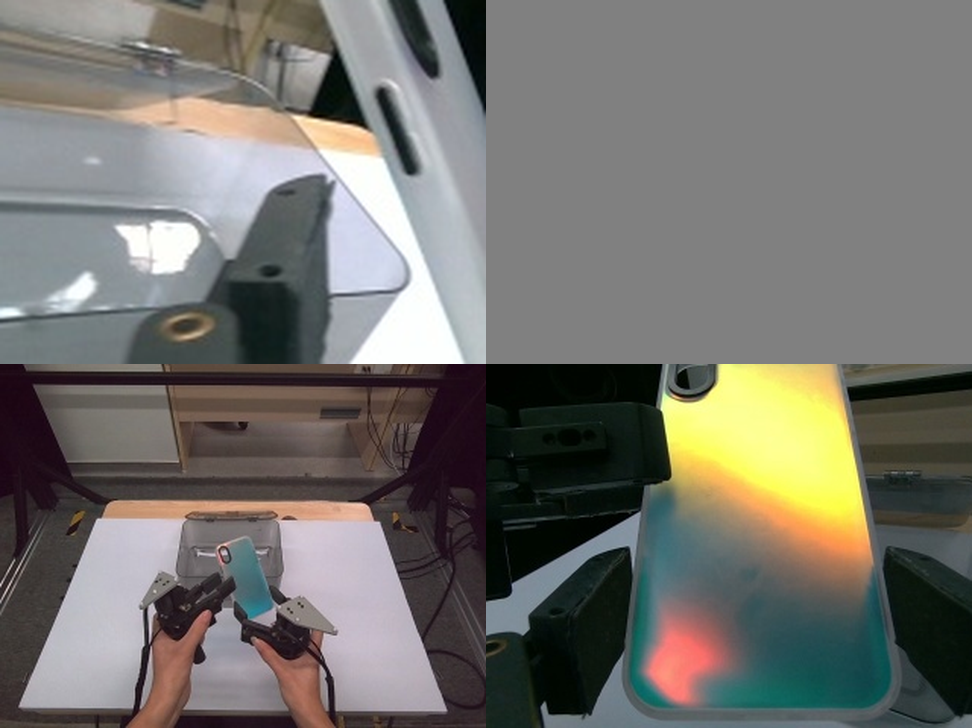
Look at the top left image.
Of point column 428, row 348 and point column 128, row 323, the one nearer the lens is point column 128, row 323.
Of point column 171, row 111 and point column 97, row 32, the one nearer the lens is point column 171, row 111.
Of point column 92, row 288 and point column 213, row 255, the one nearer the lens is point column 92, row 288.
The camera is separated from point column 125, row 92 by 33.4 cm.
Measured point to point, point column 428, row 348 and point column 125, row 92 are 23.7 cm apart.
As the crow flies, point column 92, row 288 to point column 171, row 111 is 10.3 cm.
